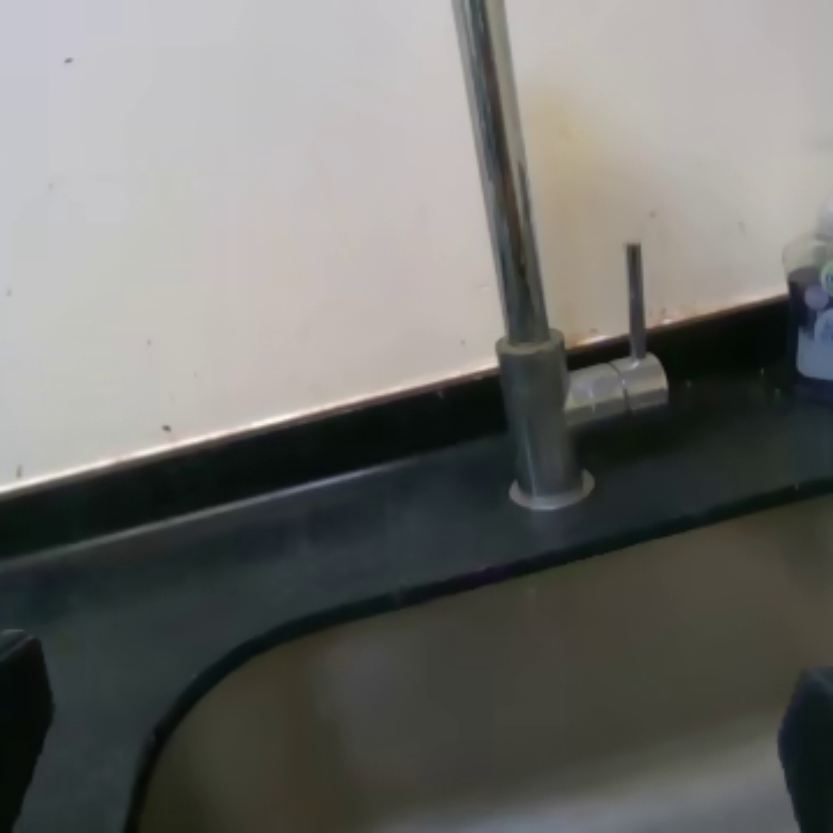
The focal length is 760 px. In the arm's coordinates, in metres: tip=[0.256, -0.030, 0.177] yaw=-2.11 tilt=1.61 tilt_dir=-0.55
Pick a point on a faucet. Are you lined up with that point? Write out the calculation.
Faucet: at (561, 401)
Where the gripper would land if it went straight down: below the picture
Offset right in the picture ≈ 0.047 m
Offset up in the picture ≈ 0.313 m
Picture right, in the arm's axes = (cos(yaw), sin(yaw)) = (cos(-2.11), sin(-2.11)) = (-0.513, -0.858)
Picture up, in the arm's axes = (-sin(yaw), cos(yaw)) = (0.858, -0.513)
Move = offset right * picture right + offset up * picture up = 0.047 * (-0.513, -0.858) + 0.313 * (0.858, -0.513) = (0.244, -0.201) m
Target = tip + move = (0.256, -0.030) + (0.244, -0.201) = (0.500, -0.231) m
Length of the move = sqrt(0.244^2 + (-0.201)^2) = 0.316 m
Lined up (within 0.02 m)? 0.316 >= 0.02, so no
